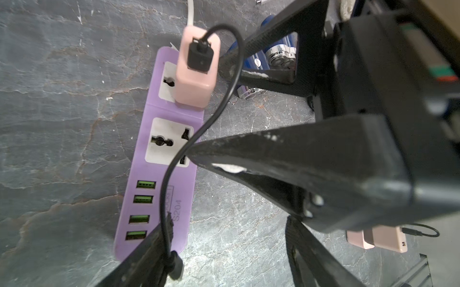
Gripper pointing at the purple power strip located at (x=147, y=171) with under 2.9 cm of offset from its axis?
no
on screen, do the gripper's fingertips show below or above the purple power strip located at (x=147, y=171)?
The gripper's fingertips appear below the purple power strip located at (x=147, y=171) in the picture.
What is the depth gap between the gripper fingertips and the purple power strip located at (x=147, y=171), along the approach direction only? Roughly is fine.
The remaining forward travel before the fingers are even with the purple power strip located at (x=147, y=171) is 5 cm.
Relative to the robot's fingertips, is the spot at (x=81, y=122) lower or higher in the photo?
The spot at (x=81, y=122) is higher in the photo.
